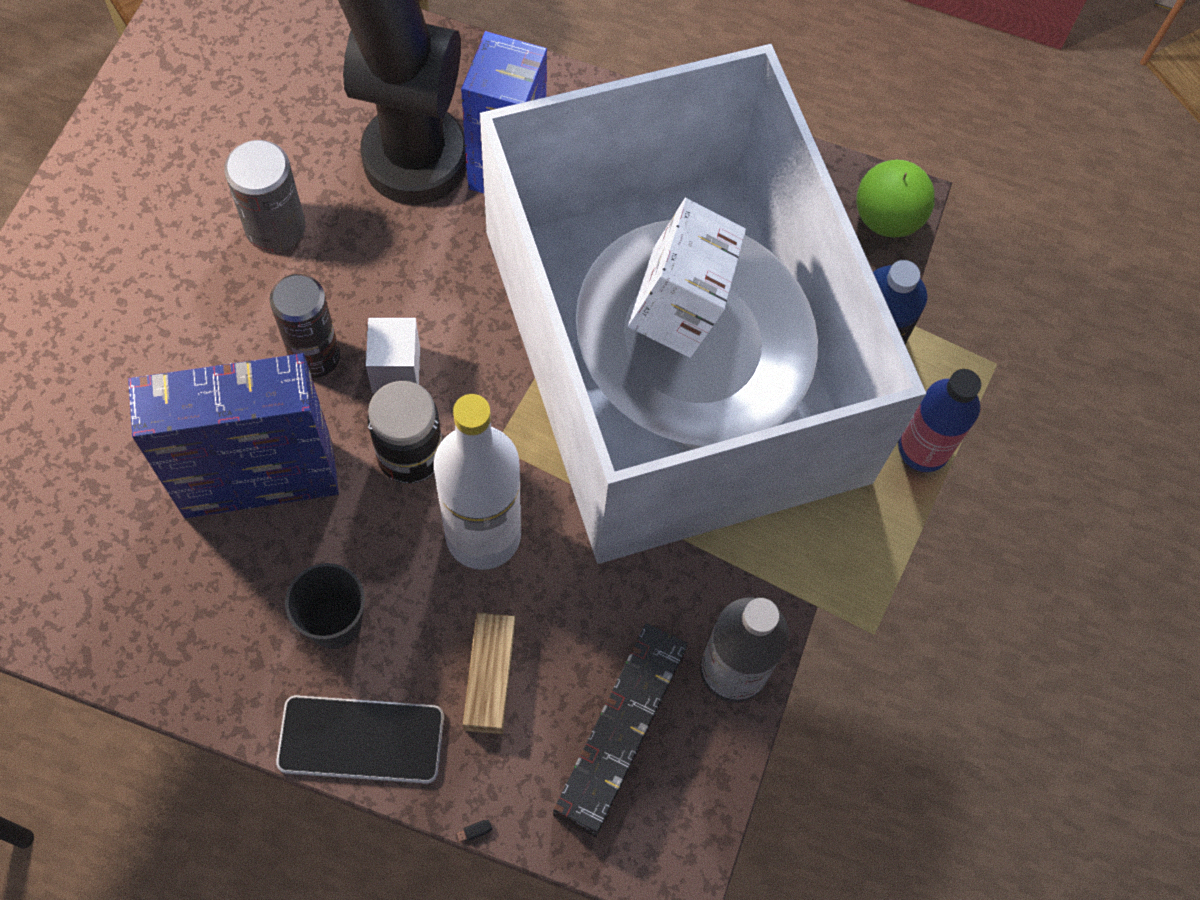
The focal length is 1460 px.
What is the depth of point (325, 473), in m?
1.422
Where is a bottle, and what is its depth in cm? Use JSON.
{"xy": [941, 421], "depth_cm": 141.2}
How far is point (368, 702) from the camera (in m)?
1.390
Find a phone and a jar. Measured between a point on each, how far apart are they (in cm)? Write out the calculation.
Phone: pixel (360, 739), depth: about 137.6 cm
Jar: pixel (404, 431), depth: about 138.7 cm
Gap in the image plane: about 29.4 cm
Depth gap = 138.7 - 137.6 = 1.1 cm
Distance = sqrt(gap in the image plane^2 + depth gap^2) = sqrt(29.4^2 + 1.1^2) = 29.4 cm
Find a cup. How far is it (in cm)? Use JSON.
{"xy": [326, 604], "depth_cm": 142.9}
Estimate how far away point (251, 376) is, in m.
1.298
